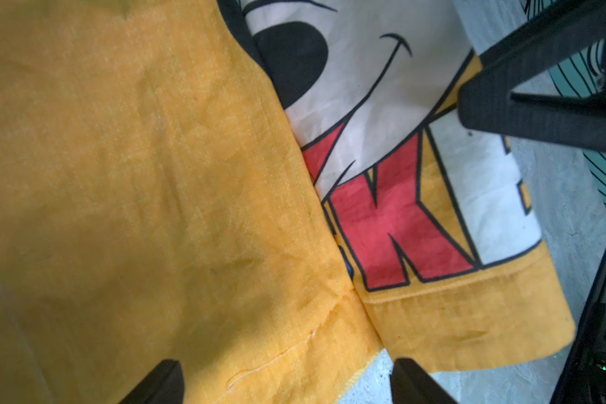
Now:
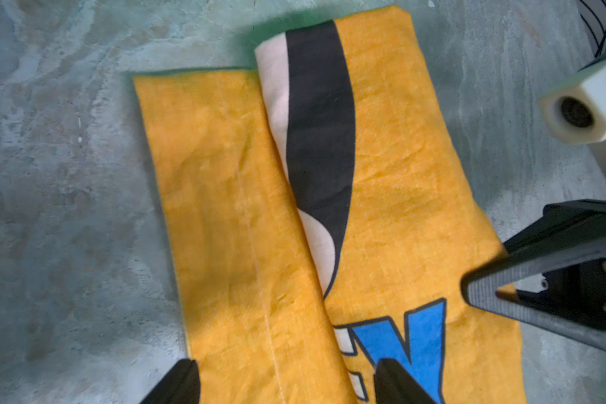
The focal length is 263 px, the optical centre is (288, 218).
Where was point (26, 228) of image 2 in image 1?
out of view
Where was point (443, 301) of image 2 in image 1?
moved
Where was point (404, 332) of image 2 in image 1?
moved
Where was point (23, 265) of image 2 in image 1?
out of view
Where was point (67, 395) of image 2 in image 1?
out of view
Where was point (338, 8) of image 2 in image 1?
out of view
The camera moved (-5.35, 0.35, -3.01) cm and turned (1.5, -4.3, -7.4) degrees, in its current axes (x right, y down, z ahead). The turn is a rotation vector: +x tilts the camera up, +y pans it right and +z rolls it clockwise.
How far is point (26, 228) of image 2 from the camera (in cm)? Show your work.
Match in image 1: out of view, so can't triangulate
Depth by eye ~ 12.7 cm
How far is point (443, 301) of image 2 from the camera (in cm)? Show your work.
Match in image 1: it moved, so can't triangulate
Depth by eye ~ 13.9 cm
